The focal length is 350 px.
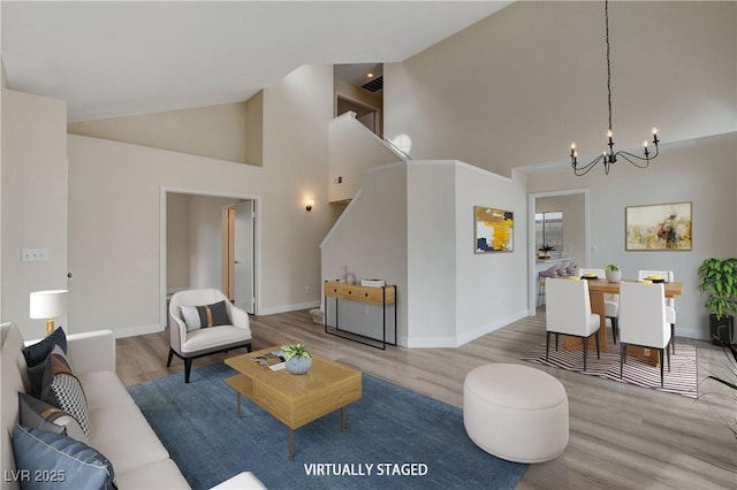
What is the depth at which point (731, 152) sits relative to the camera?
434 centimetres

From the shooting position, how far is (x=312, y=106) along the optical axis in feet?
23.7

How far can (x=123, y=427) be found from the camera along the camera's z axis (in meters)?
1.73

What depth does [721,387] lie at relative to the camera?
3.10 meters

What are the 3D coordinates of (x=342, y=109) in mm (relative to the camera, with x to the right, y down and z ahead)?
(-789, -4120, 10547)

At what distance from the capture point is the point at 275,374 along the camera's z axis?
7.84 feet

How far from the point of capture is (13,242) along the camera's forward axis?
302 centimetres

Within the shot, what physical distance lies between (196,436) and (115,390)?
60cm

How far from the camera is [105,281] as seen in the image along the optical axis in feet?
15.3

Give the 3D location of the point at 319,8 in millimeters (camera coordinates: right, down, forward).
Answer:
(-453, -2188, 3203)

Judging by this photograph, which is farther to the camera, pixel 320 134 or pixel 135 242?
pixel 320 134

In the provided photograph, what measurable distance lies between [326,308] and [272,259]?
176 centimetres

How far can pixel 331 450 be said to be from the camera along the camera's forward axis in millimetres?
2197

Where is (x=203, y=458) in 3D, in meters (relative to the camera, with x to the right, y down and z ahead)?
(-1.01, 1.31, 2.12)

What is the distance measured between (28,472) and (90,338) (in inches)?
70.0

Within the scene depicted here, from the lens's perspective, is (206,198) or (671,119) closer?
(671,119)

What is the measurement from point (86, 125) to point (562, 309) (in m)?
6.53

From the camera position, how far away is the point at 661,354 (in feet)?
10.3

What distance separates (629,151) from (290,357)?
513 cm

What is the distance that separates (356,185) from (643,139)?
456 cm

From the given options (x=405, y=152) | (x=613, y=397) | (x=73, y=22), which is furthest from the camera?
(x=405, y=152)

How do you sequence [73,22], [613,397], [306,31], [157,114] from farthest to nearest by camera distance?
[157,114], [306,31], [613,397], [73,22]
